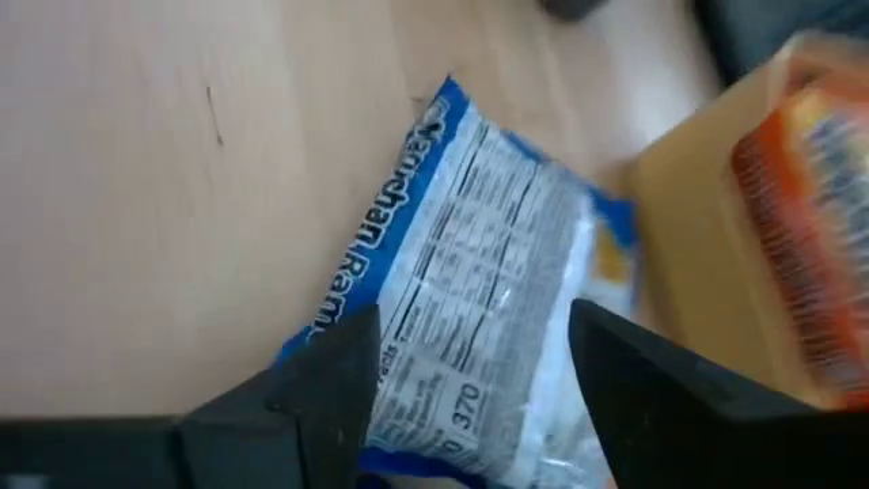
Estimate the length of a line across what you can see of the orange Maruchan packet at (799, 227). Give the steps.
Real span: about 11.9 cm
Edges: (799, 42), (799, 337)
Span in pixels = 337 - 42 = 295 px
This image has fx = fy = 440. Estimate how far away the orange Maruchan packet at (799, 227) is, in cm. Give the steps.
Depth = focal length * real span / span in pixels = 440 * 11.9 / 295 = 17.7 cm
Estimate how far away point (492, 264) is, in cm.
13.6
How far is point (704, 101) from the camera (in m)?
0.29
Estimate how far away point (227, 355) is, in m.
0.13
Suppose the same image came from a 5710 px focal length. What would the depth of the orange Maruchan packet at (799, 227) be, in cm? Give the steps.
Depth = focal length * real span / span in pixels = 5710 * 11.9 / 295 = 230.3 cm
